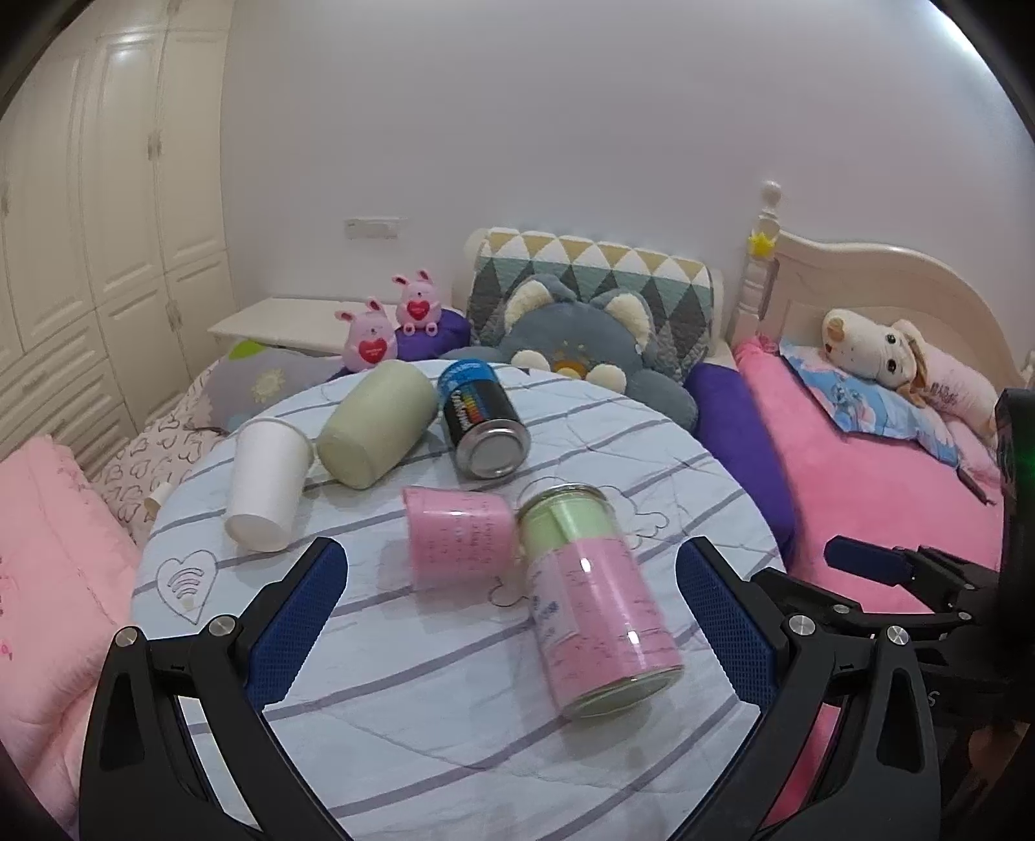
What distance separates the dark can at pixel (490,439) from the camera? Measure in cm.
Maybe 32cm.
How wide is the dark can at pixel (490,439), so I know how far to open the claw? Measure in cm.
About 6cm, judging by the image.
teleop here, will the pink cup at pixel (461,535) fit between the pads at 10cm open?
Yes
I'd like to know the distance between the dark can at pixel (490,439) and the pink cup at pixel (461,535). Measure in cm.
Estimated: 10cm.
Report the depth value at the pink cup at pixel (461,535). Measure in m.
It's 0.23m away.
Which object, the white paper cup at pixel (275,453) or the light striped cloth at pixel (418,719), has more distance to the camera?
The farther one is the white paper cup.
